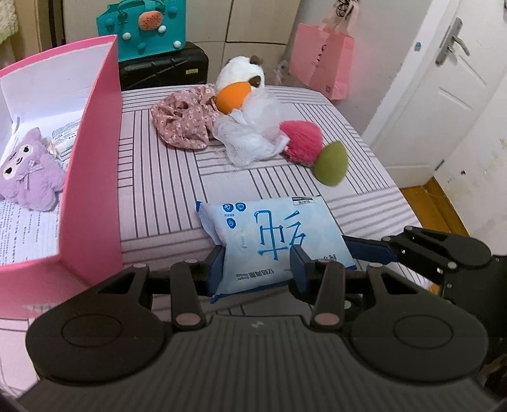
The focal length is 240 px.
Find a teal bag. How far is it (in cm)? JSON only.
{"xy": [148, 28], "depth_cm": 55.5}
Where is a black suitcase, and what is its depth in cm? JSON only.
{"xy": [185, 66], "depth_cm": 73.3}
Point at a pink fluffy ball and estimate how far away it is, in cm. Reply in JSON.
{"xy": [303, 149], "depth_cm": 26.7}
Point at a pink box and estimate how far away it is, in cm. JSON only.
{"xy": [74, 79], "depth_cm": 22.1}
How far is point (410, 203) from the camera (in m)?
1.30
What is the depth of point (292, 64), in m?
0.95
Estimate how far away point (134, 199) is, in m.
0.21
